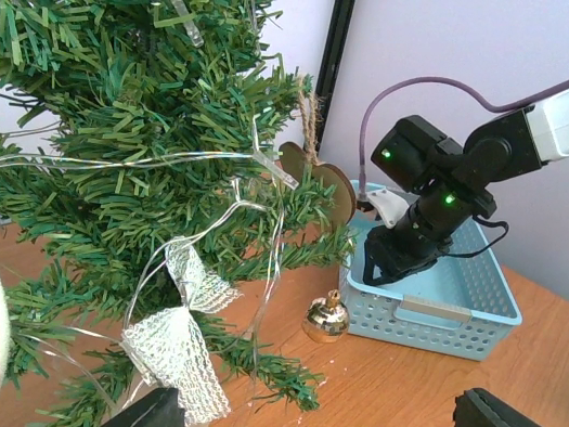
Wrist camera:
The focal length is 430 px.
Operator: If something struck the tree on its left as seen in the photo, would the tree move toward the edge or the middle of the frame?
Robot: the middle
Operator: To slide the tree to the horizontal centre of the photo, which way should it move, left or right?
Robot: right
